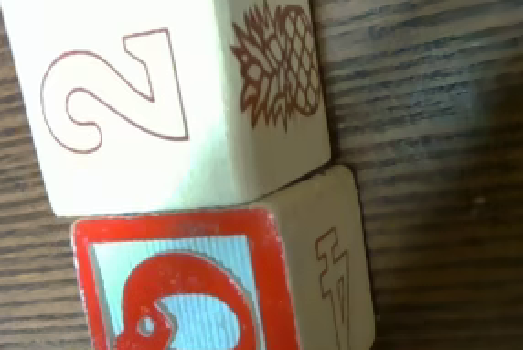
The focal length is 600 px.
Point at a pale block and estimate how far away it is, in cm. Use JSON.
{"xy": [160, 21], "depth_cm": 6.3}
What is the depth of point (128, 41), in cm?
6.4
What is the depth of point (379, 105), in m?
0.090
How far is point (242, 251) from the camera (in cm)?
6.8
